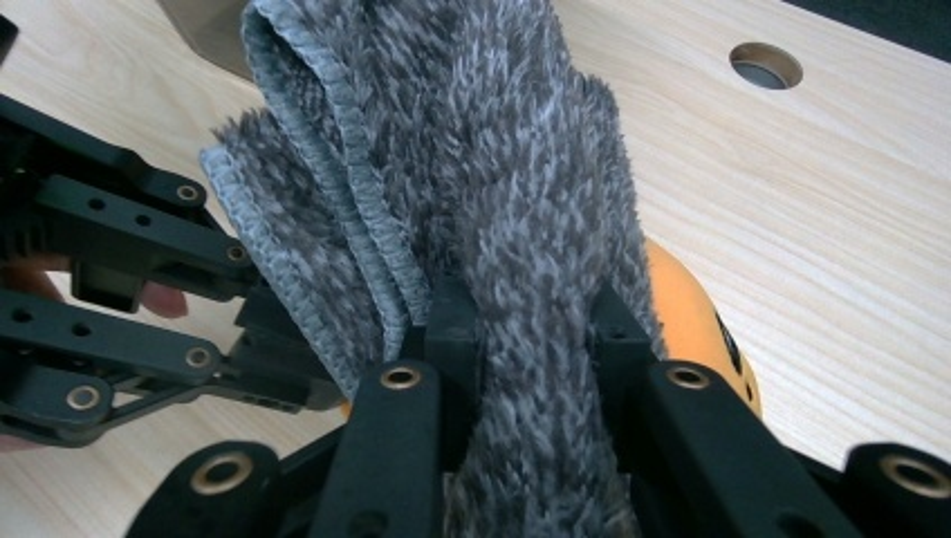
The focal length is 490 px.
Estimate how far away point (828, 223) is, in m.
0.271
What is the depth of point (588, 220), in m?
0.085
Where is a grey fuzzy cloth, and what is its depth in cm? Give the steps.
Pixel: (427, 162)
Edges: (261, 267), (644, 267)
Span in pixels = 644 − 261 = 383 px
True span ≈ 8.2 cm
Depth = focal length × true span / span in pixels = 490 × 8.2 / 383 = 10.5 cm
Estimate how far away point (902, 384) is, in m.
0.227
